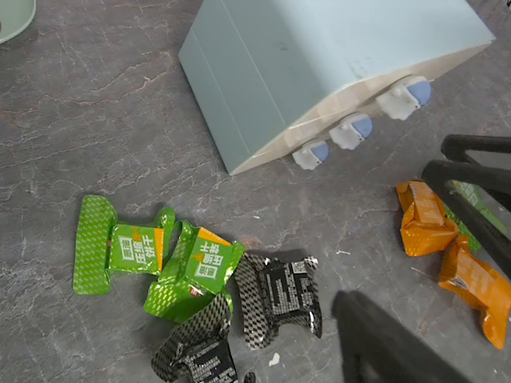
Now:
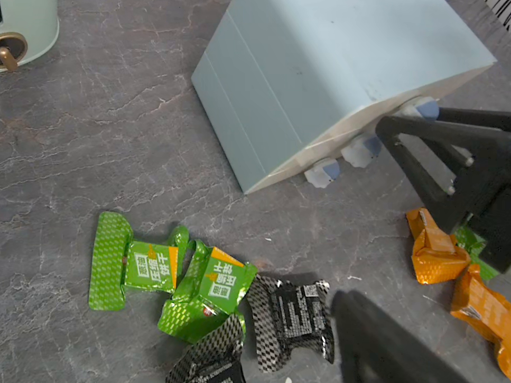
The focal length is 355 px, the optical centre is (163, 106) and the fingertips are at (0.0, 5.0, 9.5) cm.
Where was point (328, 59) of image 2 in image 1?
[314, 34]
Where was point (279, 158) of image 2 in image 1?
[263, 138]
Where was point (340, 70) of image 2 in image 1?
[326, 46]
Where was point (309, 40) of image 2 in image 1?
[296, 14]
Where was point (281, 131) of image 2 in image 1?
[266, 110]
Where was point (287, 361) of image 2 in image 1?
[275, 337]
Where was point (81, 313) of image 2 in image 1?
[65, 298]
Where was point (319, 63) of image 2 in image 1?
[305, 38]
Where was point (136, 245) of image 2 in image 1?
[120, 228]
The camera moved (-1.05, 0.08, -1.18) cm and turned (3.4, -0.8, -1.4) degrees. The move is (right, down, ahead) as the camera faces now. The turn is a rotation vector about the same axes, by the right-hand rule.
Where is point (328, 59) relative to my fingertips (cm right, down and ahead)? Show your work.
Same point in image 1: (314, 34)
Lens distortion: small
With the camera's turn undone = (314, 34) rotated by (-3.4, 0.8, 1.4) degrees = (320, 59)
Shift in x = 320 - 328 = -8 px, too small to triangulate
Depth by eye ≈ 23.4 cm
Right of the camera ≈ 10.9 cm
Down from the camera ≈ -2.9 cm
From the fingertips = (right, down, depth) - fingertips = (10.9, -2.9, 23.4) - (0.0, 5.0, 9.5) = (10.9, -7.9, 13.9) cm
Would closing now pinch that exact spot? no
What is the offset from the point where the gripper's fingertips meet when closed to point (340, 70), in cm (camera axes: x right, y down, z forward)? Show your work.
Same point in image 1: (326, 46)
Lens distortion: small
With the camera's turn undone = (326, 46) rotated by (-3.4, 0.8, 1.4) degrees = (332, 71)
Shift in x = 332 - 340 = -8 px, too small to triangulate
Depth by eye ≈ 22.9 cm
Right of the camera = (x - centre x) · depth / focal length = (340 - 163) · 22.9 / 355 = 11.4 cm
Down from the camera = (y - centre y) · depth / focal length = (70 - 106) · 22.9 / 355 = -2.3 cm
From the fingertips = (right, down, depth) - fingertips = (11.4, -2.3, 22.9) - (0.0, 5.0, 9.5) = (11.4, -7.3, 13.4) cm
Would closing now pinch that exact spot? no
